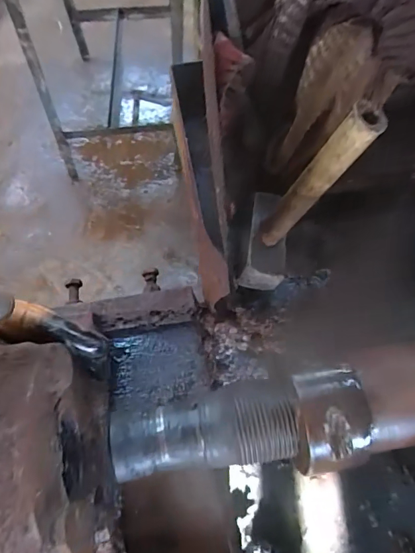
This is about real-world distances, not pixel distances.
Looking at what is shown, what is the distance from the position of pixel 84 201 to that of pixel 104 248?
0.598 feet

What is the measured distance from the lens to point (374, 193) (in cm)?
47.7

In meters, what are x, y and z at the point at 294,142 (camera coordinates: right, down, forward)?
(0.088, -0.136, 0.431)

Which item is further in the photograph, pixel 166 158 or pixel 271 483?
pixel 166 158

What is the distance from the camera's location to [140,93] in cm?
156.6

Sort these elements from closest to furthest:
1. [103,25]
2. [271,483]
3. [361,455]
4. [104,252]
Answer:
1. [361,455]
2. [271,483]
3. [104,252]
4. [103,25]

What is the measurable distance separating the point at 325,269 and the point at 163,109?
1.210 meters

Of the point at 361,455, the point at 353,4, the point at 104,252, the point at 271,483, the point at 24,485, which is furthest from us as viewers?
the point at 104,252

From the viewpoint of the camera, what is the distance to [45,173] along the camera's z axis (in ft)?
4.753

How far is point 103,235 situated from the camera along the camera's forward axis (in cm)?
133.4

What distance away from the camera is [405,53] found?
0.364 meters

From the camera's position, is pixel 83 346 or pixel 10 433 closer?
pixel 10 433

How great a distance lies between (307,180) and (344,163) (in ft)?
0.122

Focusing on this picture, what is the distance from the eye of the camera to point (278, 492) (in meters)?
0.589

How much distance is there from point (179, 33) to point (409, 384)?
145.8 cm

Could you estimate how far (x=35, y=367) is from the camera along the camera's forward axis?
0.717 ft

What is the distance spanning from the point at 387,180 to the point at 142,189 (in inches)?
40.47

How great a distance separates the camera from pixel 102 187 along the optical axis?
4.685 ft

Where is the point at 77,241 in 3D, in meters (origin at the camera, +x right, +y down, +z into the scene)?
(-0.412, -0.112, 1.345)

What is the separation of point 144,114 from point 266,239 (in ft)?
3.947

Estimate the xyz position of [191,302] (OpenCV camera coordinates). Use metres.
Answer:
(-0.016, 0.026, 0.435)

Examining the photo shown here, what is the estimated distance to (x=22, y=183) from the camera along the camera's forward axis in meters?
1.427
